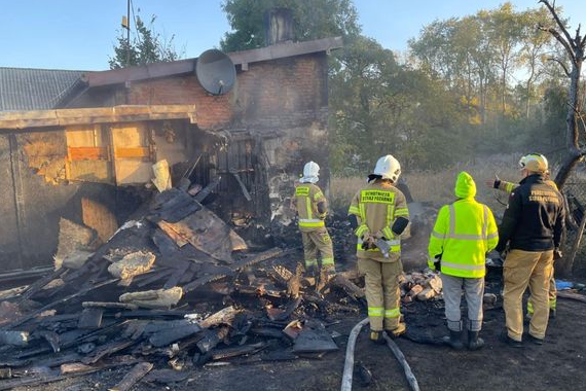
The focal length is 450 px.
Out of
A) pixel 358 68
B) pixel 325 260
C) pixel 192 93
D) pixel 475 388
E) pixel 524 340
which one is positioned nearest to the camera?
pixel 475 388

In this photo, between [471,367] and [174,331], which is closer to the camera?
[471,367]

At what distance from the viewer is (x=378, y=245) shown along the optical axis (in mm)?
5567

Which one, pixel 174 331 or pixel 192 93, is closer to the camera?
pixel 174 331

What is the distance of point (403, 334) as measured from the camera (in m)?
5.77

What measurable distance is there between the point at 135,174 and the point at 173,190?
1.15m

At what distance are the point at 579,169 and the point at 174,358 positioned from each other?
17.1 meters

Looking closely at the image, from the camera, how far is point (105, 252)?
26.3ft

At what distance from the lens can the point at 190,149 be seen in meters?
10.8

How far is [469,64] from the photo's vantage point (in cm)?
3602

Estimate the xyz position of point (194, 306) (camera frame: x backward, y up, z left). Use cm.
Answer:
(-711, -173, 153)

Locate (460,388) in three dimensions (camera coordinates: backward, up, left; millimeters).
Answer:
(-4471, -1945, -1686)

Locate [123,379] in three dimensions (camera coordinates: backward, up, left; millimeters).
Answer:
(-4892, -1978, 1820)

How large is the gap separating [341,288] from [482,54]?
33880 mm

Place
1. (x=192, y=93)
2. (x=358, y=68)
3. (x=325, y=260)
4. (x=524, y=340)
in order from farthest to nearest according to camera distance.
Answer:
(x=358, y=68)
(x=192, y=93)
(x=325, y=260)
(x=524, y=340)

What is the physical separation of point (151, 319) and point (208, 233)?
276 cm

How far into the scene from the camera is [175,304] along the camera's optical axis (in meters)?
6.94

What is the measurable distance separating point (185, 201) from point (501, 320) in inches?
243

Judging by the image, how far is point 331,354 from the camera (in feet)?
17.7

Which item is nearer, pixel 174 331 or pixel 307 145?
pixel 174 331

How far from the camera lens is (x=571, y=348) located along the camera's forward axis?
537 cm

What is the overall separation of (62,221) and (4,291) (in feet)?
5.73

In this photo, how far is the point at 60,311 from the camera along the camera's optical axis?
7029 millimetres
